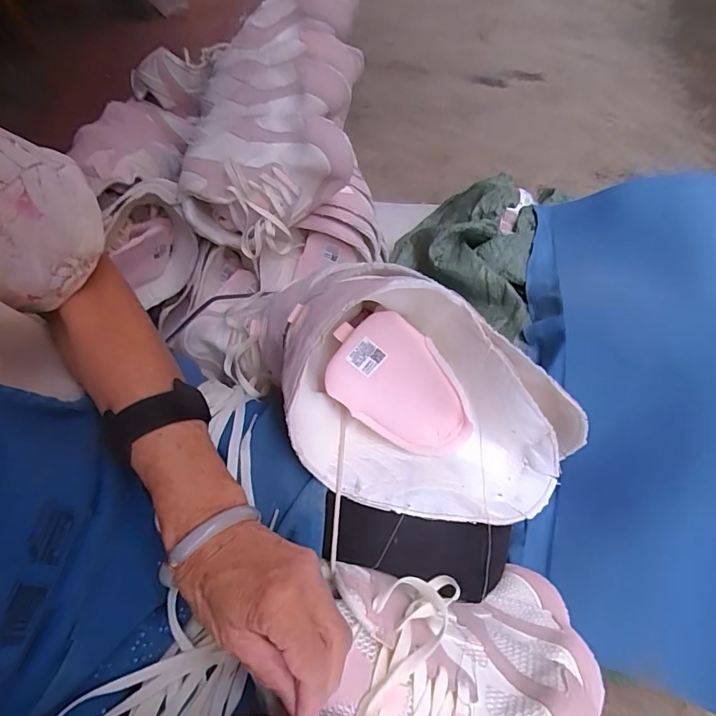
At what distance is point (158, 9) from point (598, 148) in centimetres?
159.5

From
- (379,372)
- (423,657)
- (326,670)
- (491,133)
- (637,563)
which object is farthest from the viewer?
(491,133)

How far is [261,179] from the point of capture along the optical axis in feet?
1.93

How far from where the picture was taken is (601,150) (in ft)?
3.67

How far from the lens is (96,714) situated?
0.29 metres

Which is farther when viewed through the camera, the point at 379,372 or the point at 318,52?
the point at 318,52

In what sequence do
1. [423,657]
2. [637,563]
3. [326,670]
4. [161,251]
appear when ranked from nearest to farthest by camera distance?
[326,670] < [423,657] < [637,563] < [161,251]

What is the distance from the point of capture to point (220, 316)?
57.0 cm

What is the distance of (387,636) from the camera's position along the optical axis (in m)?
0.30

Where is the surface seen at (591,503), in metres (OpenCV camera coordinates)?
(0.298, 0.186, 0.587)

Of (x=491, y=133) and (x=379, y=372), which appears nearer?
(x=379, y=372)

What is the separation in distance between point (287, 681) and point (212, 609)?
5.8 centimetres

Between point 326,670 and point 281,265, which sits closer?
point 326,670

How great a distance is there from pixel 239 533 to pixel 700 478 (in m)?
0.54

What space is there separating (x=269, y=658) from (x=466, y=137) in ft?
4.00

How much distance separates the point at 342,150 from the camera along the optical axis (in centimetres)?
58.1

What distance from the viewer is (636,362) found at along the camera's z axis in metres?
0.61

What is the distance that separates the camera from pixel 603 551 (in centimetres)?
56.6

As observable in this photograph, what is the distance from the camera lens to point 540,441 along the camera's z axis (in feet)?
1.17

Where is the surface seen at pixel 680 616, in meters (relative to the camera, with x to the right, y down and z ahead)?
(0.358, 0.287, 0.510)

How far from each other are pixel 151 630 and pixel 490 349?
31.1 cm

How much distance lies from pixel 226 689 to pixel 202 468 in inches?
6.65

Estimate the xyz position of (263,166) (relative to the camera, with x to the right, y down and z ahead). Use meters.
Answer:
(-0.121, -0.245, 0.588)
